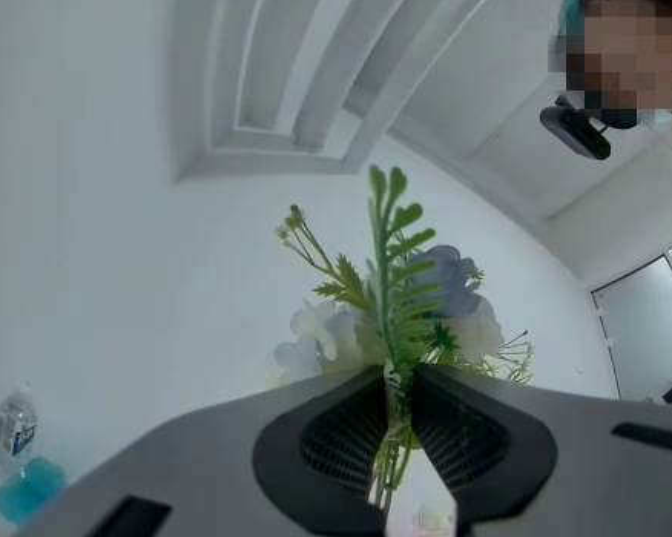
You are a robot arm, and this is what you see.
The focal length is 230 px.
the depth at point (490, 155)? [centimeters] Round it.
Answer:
180
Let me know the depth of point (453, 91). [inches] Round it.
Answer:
55
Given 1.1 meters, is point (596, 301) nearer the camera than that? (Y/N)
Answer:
N.
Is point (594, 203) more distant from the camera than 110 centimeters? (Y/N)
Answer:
Y.
